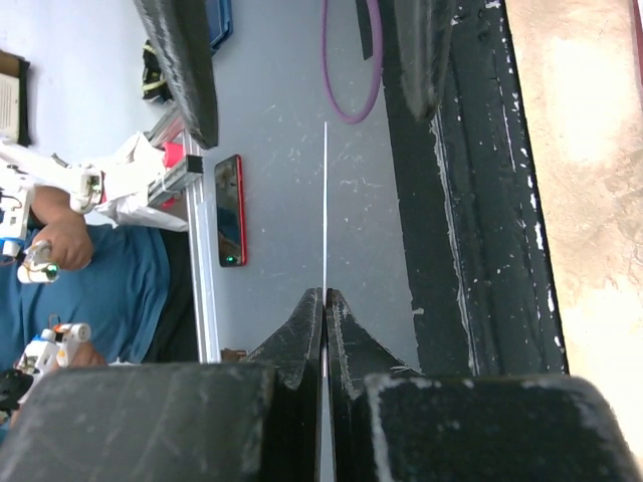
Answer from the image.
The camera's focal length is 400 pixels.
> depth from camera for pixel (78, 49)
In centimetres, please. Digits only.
214.2
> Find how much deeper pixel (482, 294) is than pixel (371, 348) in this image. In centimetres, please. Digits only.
20.2
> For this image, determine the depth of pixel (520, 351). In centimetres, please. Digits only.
26.8
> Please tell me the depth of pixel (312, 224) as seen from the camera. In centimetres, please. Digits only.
43.4
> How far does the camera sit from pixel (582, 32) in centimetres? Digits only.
23.8
